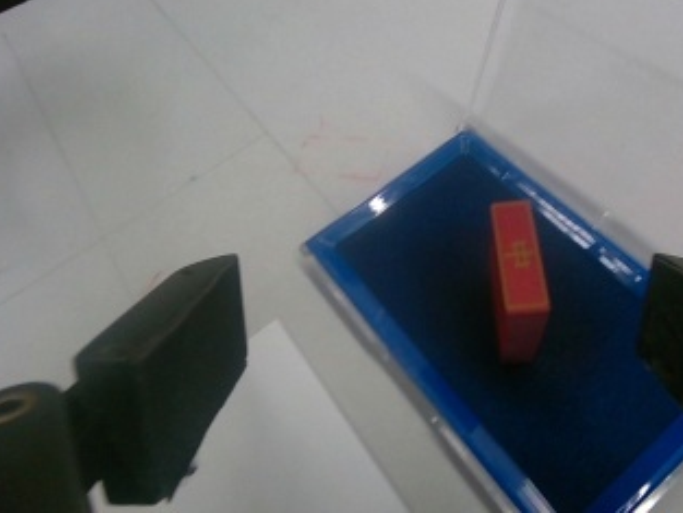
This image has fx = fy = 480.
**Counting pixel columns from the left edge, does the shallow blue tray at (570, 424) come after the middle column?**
yes

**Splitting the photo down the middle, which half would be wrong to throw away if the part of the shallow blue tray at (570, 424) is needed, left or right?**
right

